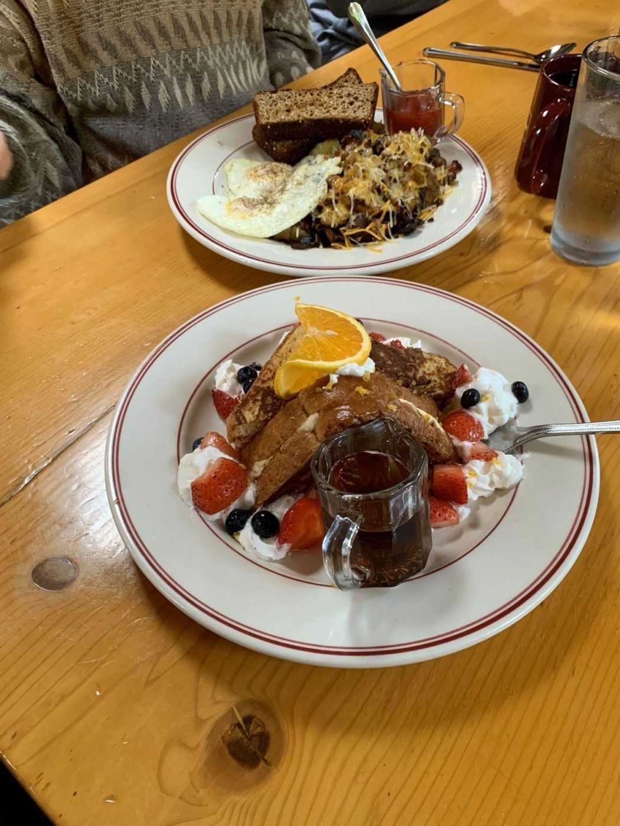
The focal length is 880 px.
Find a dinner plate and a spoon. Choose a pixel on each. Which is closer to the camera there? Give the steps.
Dinner plate: pixel (301, 586), depth ≈ 47.0 cm
Spoon: pixel (526, 53), depth ≈ 90.7 cm
Depths: 47.0 < 90.7
Closer: dinner plate
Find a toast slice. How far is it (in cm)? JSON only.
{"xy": [329, 419], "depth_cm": 50.2}
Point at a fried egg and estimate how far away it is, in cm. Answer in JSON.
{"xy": [272, 203], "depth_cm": 72.1}
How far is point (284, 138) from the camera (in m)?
0.787
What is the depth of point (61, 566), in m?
0.506
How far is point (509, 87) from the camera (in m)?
0.881
